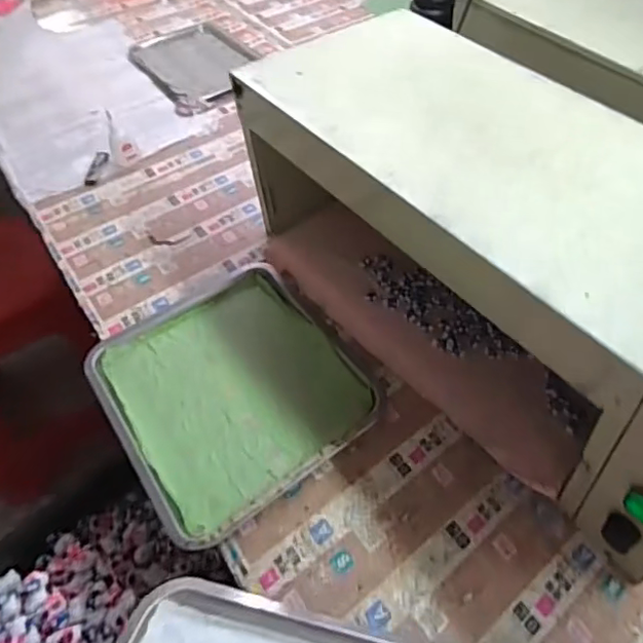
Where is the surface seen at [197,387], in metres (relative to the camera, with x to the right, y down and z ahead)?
(-0.139, 0.069, 0.759)

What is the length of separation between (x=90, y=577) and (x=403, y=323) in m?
0.476

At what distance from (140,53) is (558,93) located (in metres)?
0.968

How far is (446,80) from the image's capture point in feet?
2.081

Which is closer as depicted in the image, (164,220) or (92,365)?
(92,365)

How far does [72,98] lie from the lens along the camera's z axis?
1.150m

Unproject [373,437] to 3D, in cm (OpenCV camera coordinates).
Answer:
(6.7, 12.5, 69.2)

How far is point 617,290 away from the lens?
440 millimetres

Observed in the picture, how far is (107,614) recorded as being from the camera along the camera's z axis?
77.0 centimetres

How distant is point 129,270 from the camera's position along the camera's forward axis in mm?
883

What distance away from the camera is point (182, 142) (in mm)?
1052

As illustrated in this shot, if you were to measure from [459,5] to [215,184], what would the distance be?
494mm

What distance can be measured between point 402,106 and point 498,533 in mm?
469

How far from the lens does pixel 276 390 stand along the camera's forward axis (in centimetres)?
73.6

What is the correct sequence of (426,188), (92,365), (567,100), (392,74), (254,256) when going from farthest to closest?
(254,256) > (92,365) > (392,74) > (567,100) > (426,188)

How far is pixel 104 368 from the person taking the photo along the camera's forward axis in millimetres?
768

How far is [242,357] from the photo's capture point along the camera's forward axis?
0.775m

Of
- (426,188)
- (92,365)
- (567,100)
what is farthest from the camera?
(92,365)

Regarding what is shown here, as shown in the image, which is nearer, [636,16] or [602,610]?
[602,610]

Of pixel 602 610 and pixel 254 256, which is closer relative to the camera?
pixel 602 610

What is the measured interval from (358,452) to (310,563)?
118mm

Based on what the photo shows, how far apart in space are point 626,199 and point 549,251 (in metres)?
0.107

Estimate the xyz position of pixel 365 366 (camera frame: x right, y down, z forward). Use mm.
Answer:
(61, 49, 745)
